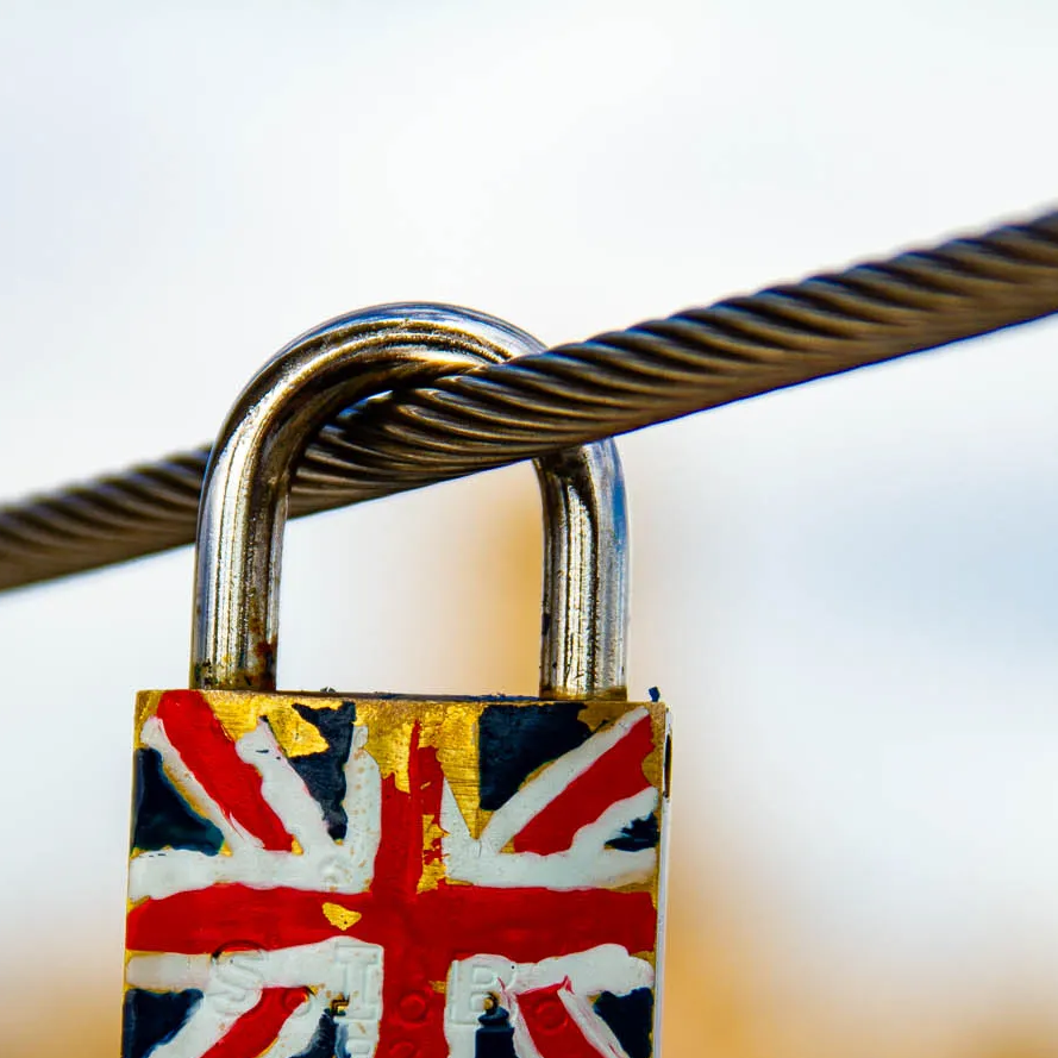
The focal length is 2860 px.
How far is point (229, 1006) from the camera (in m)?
0.209
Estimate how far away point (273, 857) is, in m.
0.211
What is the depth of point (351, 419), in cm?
21.5
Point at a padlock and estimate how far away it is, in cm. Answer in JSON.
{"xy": [396, 841], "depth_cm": 21.0}
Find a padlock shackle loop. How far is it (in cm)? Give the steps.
Position in the image: (332, 394)
Edges: (208, 461), (623, 546)
Size in the image = √((623 - 208)² + (546 - 461)²) = 424 px
Physical size ≈ 3.3 cm
Depth = focal length × physical size / size in the image = 2860 × 3.3 / 424 = 22.3 cm
